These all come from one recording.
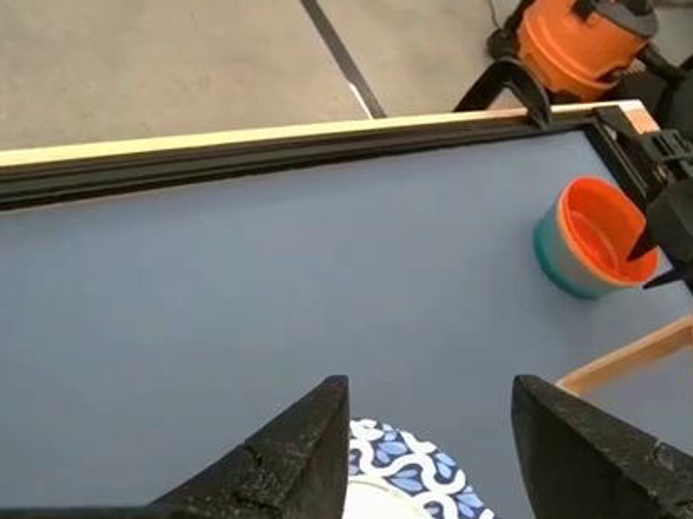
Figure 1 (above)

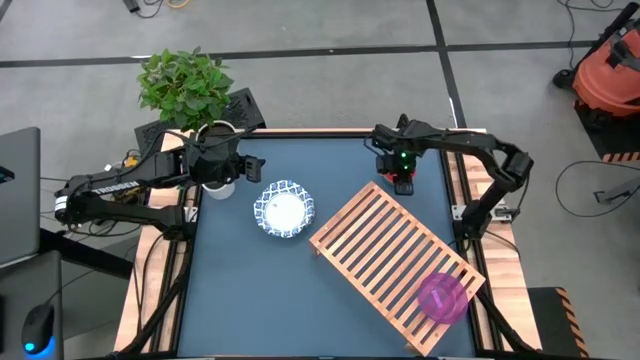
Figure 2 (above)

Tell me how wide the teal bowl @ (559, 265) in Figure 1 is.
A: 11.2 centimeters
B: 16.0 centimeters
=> A
